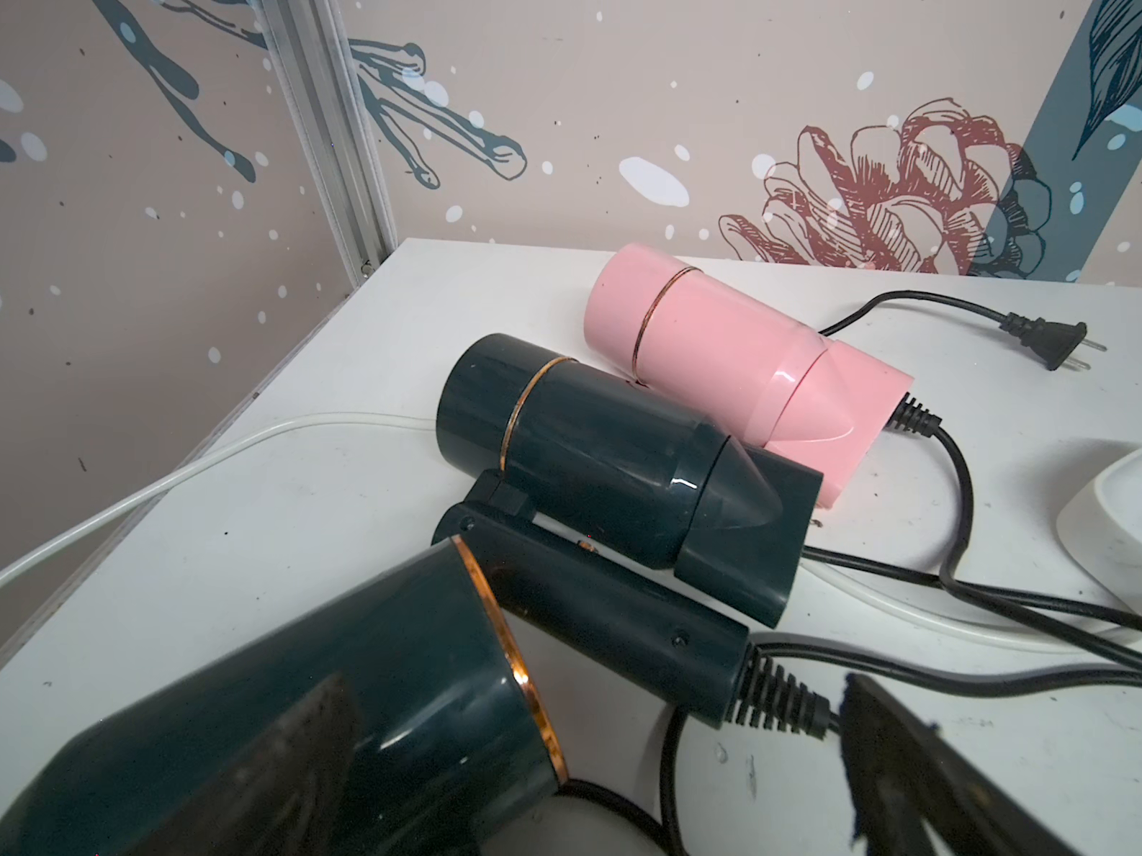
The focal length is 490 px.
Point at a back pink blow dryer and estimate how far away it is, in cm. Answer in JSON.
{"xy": [806, 397], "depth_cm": 22.9}
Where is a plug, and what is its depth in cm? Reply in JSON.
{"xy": [1050, 337], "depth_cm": 30.4}
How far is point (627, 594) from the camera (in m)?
0.17
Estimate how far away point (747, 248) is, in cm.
44.2
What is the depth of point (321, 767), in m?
0.08
